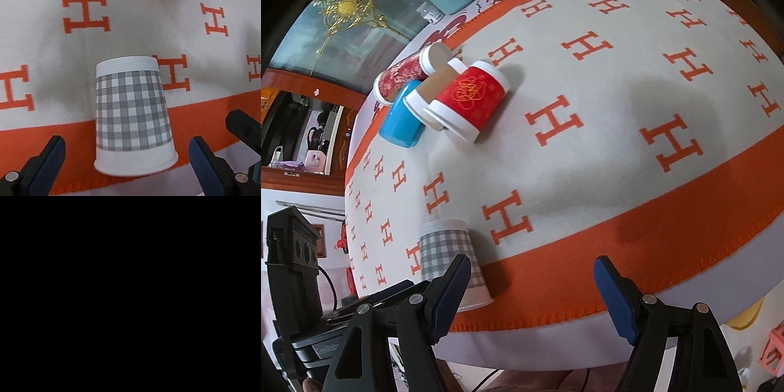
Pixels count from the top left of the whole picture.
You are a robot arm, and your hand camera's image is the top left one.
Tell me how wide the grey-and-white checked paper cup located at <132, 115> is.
5.8 centimetres

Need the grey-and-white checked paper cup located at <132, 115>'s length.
I'd say 8.9 centimetres.

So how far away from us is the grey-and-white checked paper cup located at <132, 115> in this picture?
Close to 13.3 centimetres.

